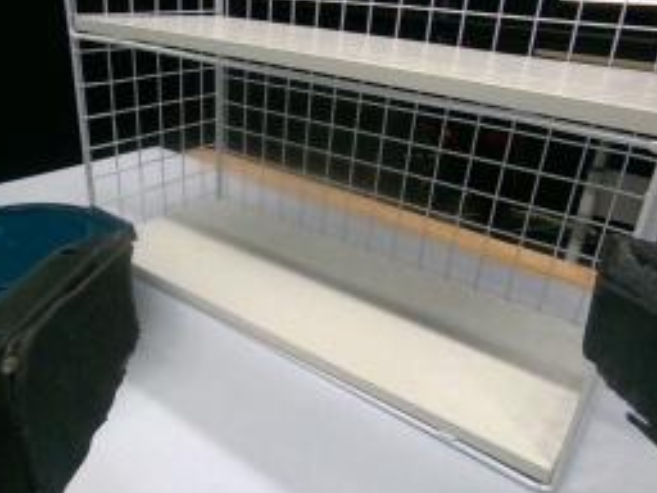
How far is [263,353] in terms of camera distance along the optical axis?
0.38 m

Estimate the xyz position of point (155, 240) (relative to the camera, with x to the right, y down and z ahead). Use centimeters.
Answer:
(-15.5, -0.6, 49.1)

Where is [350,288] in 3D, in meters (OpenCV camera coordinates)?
(0.017, 0.033, 0.442)

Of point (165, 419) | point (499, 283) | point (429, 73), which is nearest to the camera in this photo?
point (429, 73)

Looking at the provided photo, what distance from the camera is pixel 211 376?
1.173 feet

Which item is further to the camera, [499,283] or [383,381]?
[499,283]

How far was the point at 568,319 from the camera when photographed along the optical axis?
1.446 feet

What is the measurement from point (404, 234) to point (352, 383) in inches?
9.70

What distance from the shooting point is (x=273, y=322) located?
1.291ft

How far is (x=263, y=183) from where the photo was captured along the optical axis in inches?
26.14

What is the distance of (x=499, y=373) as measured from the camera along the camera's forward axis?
363mm

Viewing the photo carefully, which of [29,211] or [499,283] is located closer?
[29,211]

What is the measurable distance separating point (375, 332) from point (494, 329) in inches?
3.41

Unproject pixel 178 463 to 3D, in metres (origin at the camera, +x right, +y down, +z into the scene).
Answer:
(-0.079, 0.114, 0.292)

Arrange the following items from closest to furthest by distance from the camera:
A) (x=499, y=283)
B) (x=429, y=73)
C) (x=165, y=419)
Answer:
(x=429, y=73) → (x=165, y=419) → (x=499, y=283)

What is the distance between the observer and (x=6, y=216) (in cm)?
38.0

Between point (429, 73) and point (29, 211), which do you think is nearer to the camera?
point (429, 73)

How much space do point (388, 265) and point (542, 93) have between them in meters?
0.26

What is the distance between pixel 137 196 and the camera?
615 mm

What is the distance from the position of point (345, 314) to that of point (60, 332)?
342 mm

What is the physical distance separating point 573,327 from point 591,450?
0.364 ft

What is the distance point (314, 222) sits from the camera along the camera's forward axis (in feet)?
1.90

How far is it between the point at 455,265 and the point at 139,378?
0.963 feet
